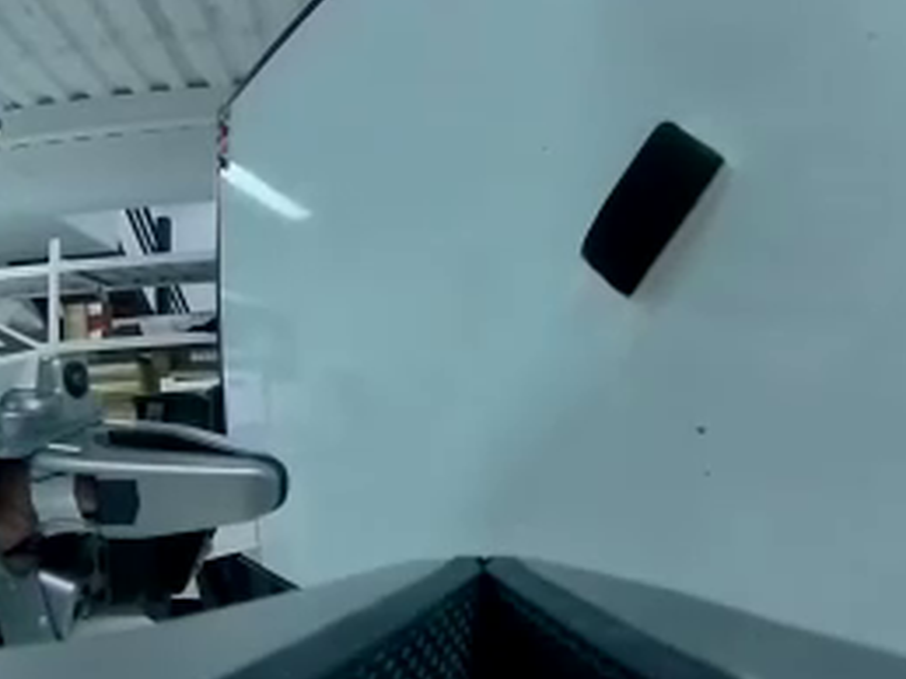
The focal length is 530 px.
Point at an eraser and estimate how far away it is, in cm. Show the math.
Position in the image: (652, 204)
Edge pixels: (602, 278), (695, 138)
Apparent span = sqrt((695 - 602)^2 + (278 - 138)^2) = 168 px
True span ≈ 11.6 cm
Depth = focal length * true span / apparent span = 530 * 11.6 / 168 = 36.6 cm
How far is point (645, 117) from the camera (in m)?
0.362
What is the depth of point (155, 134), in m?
3.356
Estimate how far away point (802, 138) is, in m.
0.288
